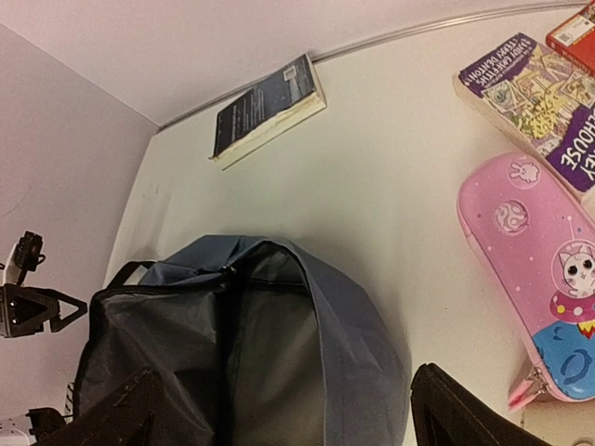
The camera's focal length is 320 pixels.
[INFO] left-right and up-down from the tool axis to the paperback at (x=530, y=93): right by 9.8 inches, up by 3.9 inches
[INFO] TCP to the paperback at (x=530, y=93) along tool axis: 8.8 inches
